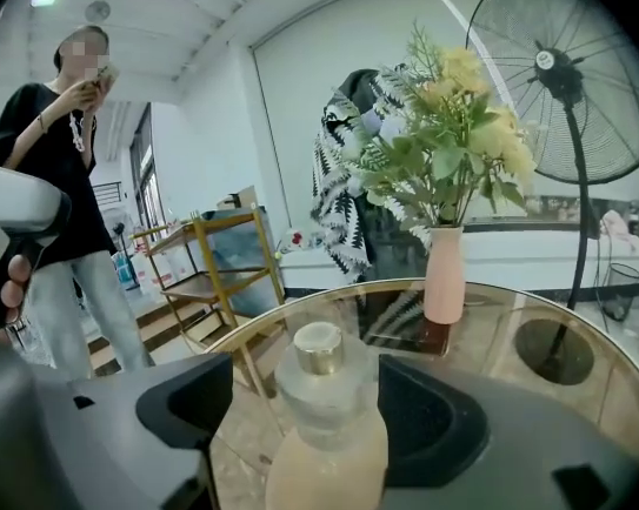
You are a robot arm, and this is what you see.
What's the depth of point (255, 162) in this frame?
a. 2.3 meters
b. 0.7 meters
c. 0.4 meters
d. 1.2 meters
d.
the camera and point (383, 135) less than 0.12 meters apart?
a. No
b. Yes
a.
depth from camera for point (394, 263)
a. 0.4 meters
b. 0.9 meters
b.
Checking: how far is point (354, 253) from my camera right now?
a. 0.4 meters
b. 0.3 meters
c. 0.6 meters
c.
